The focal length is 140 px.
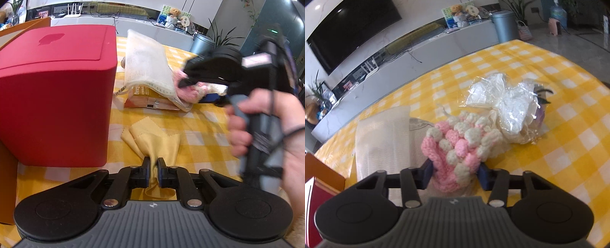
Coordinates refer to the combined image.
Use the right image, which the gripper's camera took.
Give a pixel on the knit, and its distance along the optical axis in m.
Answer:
(459, 145), 0.117 m

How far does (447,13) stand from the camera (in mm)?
1224

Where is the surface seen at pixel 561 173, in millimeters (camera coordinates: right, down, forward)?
(106, 49, 111)

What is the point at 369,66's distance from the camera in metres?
1.350

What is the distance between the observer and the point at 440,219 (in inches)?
1.79

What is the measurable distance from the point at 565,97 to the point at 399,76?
4.970 feet

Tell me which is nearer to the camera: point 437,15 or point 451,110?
point 451,110

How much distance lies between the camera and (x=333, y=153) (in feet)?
1.013

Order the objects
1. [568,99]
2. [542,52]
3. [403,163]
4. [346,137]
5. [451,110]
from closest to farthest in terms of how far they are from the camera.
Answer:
[403,163]
[568,99]
[451,110]
[542,52]
[346,137]

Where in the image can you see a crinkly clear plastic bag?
(507,107)

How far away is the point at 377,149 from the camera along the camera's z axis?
5.53 inches

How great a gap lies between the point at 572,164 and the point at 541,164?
0.037 meters

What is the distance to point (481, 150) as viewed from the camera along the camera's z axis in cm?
10.9

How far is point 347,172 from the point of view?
22.5 centimetres

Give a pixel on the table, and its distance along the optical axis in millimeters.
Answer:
[562, 134], 136 millimeters

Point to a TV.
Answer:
(352, 32)

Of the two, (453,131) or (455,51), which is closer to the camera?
(453,131)

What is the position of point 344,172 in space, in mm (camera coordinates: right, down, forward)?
(-252, 106, 230)

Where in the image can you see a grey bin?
(503,26)

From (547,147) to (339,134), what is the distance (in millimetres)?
567

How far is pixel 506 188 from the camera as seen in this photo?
2.70 inches

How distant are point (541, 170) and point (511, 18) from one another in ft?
4.723
